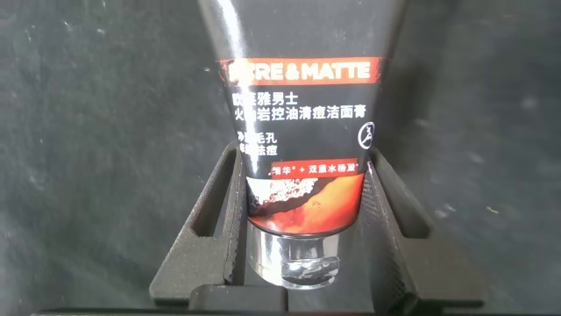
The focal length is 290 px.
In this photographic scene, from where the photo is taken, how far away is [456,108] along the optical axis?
0.163 metres

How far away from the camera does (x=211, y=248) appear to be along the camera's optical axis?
0.081 metres

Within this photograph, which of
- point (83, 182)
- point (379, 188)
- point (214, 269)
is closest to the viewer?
point (214, 269)

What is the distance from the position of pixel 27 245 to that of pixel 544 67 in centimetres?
46.2

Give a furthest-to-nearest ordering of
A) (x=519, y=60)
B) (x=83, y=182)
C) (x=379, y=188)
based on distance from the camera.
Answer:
(x=83, y=182), (x=519, y=60), (x=379, y=188)

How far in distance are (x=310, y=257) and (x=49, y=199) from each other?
0.293 metres

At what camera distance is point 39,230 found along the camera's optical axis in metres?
0.295

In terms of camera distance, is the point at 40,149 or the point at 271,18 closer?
the point at 271,18

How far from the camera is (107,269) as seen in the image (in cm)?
27.5

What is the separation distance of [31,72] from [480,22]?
1.157 feet

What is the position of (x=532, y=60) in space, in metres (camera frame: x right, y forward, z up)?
(0.133, 0.148, 0.053)

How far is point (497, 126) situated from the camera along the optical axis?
15.8cm

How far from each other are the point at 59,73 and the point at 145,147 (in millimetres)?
106

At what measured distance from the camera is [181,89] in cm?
22.0

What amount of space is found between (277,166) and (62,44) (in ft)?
0.839

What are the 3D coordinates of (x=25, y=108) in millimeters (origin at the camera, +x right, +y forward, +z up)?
(-241, 268, 50)

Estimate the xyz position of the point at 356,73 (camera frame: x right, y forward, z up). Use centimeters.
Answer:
(2.5, 9.1, 2.8)

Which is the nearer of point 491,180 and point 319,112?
point 319,112

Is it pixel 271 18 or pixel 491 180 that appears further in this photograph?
pixel 491 180

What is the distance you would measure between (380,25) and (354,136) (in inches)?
1.43

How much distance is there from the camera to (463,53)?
15.7 centimetres

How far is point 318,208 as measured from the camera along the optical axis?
108 millimetres

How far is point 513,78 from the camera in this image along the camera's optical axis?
0.498 feet
